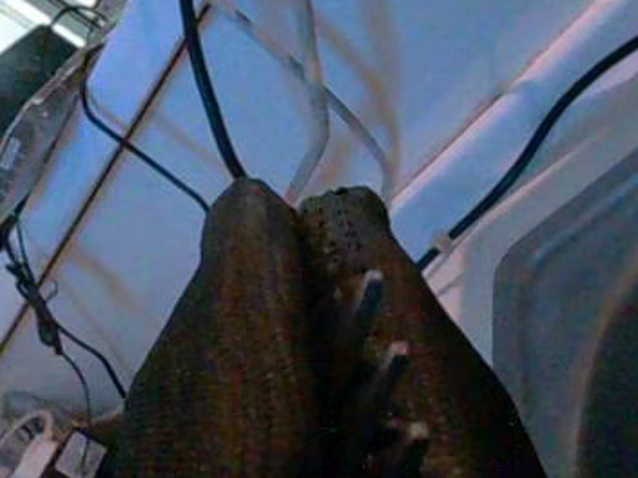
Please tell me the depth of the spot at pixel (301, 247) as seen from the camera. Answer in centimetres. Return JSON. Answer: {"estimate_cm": 8.4}
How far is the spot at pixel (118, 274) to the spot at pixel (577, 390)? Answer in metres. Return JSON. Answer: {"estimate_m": 0.367}
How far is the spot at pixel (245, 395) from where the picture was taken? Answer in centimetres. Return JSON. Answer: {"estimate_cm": 6.2}
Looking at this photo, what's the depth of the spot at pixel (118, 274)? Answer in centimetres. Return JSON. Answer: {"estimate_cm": 55.8}
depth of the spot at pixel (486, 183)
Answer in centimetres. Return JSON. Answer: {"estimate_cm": 42.1}
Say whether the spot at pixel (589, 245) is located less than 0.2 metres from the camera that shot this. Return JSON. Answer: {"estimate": false}
